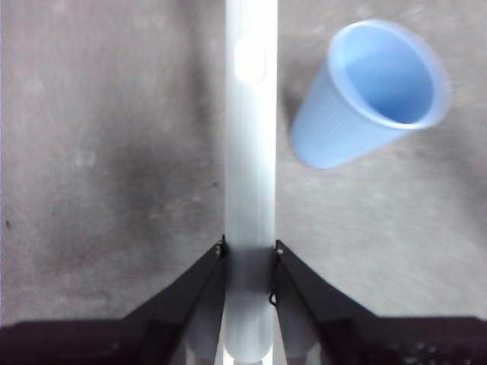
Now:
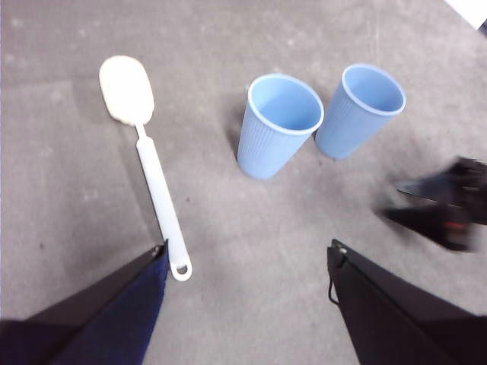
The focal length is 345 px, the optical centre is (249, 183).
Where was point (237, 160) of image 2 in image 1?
[289, 135]
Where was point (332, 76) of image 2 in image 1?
[434, 32]
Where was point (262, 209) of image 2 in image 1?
[312, 212]
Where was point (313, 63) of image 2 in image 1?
[412, 9]
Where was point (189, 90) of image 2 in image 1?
hidden
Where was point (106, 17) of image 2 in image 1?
out of view
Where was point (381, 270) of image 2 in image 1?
on the gripper
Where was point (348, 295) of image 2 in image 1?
on the gripper
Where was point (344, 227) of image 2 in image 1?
[417, 253]
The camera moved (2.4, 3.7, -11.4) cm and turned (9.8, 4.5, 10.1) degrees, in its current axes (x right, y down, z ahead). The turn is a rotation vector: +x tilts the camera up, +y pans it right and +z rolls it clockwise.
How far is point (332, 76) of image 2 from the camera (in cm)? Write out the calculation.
In image 1: (434, 32)
Lens distortion: small
Without the rotation = (434, 32) rotated by (-9.8, -4.5, -10.1) degrees = (369, 77)
Parallax in x = 369 − 332 = 37 px
Pixels from centre = 369 − 249 = 120 px
Depth = (focal length × move right − pixels from centre × move ahead) / parallax = (345 × 2.4 − 120 × (-11.4)) / 37 = (828 − (-1368)) / 37 = 2196 / 37 = 59.4 cm
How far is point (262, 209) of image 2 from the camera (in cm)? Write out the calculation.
In image 1: (312, 212)
Lens distortion: small
Without the rotation = (312, 212) rotated by (-9.8, -4.5, -10.1) degrees = (295, 262)
Parallax in y = 262 − 209 = 53 px
Pixels from centre = 262 − 183 = 79 px
Depth = (focal length × move down − pixels from centre × move ahead) / parallax = (345 × 3.7 − 79 × (-11.4)) / 53 = (1276.5 − (-900.6)) / 53 = 2177.1 / 53 = 41.1 cm
